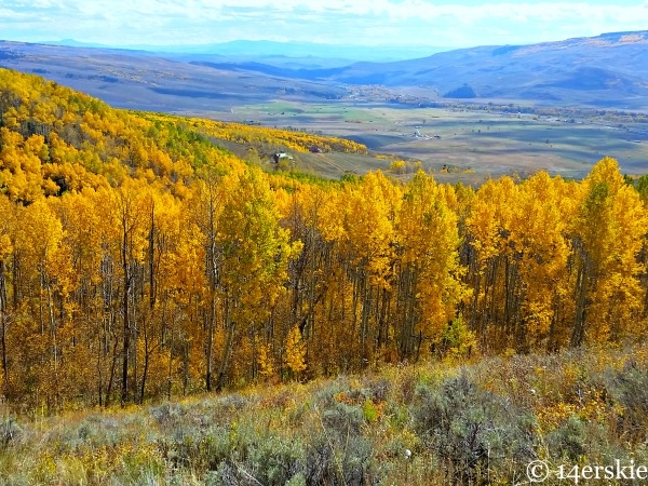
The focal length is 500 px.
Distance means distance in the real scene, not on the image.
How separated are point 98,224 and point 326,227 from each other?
16307mm

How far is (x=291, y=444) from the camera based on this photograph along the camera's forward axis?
6.30 meters

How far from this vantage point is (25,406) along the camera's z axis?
24.6 meters

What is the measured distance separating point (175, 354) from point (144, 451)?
98.2ft

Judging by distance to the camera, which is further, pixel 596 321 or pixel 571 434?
pixel 596 321

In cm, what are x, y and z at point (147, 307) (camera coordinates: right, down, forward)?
(-1258, 458, 3486)

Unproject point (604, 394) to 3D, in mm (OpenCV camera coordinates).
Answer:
(4337, 2353, 7860)

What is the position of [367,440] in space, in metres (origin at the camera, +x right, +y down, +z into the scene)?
(0.57, 2.58, 6.53)

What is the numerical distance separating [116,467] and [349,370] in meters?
25.1

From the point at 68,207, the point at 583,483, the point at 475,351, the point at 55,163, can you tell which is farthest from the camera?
the point at 55,163

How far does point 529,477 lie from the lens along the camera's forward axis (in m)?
5.32

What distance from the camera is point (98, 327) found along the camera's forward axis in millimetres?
34949

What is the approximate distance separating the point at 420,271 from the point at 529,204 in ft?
28.3

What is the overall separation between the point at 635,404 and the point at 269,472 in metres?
5.00

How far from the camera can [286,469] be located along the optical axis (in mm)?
5675

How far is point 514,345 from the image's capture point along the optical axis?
34.5 metres

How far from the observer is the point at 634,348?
12.6 metres

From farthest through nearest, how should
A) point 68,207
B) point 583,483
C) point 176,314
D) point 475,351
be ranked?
point 68,207 → point 176,314 → point 475,351 → point 583,483

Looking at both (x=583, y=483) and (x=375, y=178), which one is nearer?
(x=583, y=483)

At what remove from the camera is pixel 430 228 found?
92.6ft

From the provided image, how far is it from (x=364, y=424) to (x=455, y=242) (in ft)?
72.9

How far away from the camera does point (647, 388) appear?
23.0 ft
